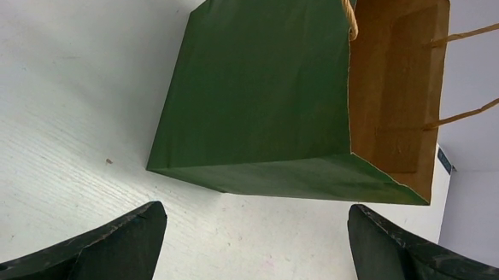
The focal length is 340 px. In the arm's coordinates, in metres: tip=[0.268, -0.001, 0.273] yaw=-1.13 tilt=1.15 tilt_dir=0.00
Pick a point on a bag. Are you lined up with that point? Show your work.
Bag: at (282, 107)
Where the gripper would land if lowered straight down: (84, 204)
Offset right in the picture ≈ 0.058 m
Offset up in the picture ≈ 0.066 m
Picture right, in the arm's axes = (cos(yaw), sin(yaw)) = (cos(-1.13), sin(-1.13)) = (0.427, -0.904)
Picture up, in the arm's axes = (-sin(yaw), cos(yaw)) = (0.904, 0.427)
Move = offset right × picture right + offset up × picture up = 0.058 × (0.427, -0.904) + 0.066 × (0.904, 0.427) = (0.084, -0.024) m
New position = tip + move = (0.268, -0.001) + (0.084, -0.024) = (0.352, -0.025) m
Length of the move = √(0.084² + (-0.024)²) = 0.087 m
Lined up (within 0.02 m)? 0.087 ≥ 0.02, so no
